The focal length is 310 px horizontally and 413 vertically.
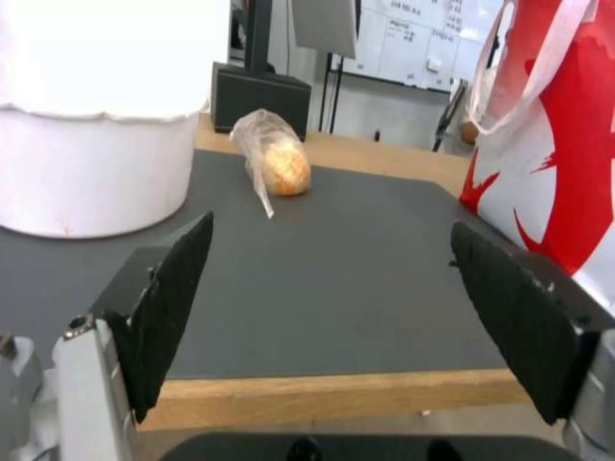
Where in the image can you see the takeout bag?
(564, 148)

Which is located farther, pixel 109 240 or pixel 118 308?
pixel 109 240

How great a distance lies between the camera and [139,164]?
0.266 meters

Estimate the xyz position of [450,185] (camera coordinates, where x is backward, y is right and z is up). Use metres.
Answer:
(-0.658, 0.302, 0.077)

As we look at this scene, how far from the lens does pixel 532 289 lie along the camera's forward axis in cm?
8.6

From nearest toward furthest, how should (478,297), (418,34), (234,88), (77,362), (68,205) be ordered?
(77,362) < (478,297) < (68,205) < (234,88) < (418,34)

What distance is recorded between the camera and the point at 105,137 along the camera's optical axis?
0.780 feet

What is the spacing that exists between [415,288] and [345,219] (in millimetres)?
122

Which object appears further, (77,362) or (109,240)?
(109,240)

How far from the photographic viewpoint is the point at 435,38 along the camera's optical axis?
2.853 meters

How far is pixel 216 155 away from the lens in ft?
1.645

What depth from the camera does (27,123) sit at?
21.2 centimetres

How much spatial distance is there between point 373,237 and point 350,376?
191mm

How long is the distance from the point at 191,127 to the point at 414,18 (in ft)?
9.787

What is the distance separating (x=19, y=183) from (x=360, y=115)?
3.163 m

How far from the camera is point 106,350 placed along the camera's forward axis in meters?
0.069

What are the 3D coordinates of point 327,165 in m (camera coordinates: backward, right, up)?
(-0.614, 0.038, 0.101)

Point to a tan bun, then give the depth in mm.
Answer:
(274, 160), 411 mm

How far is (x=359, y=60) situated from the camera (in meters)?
2.736
